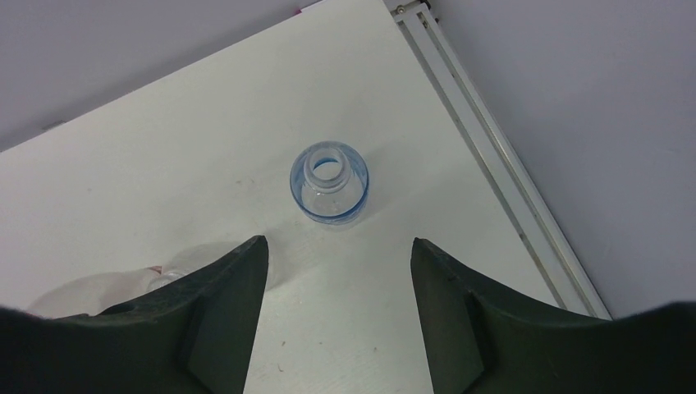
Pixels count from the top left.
Which is at less depth: the open blue-labelled bottle seen at [328, 185] or pixel [212, 84]?

open blue-labelled bottle seen at [328, 185]

Kindly provide the distance between pixel [279, 48] and the open blue-labelled bottle seen at [328, 185]. Measure in cm. Just the number.

29.4

Determine whether pixel [612, 165] is positioned at a distance of less than 20 cm from the camera.

No

Pixel [498, 44] — depth? Measure in cm. Just the number.

42.7

Quick one: depth of pixel [661, 287]? Measure in cm. Just the number.

37.1

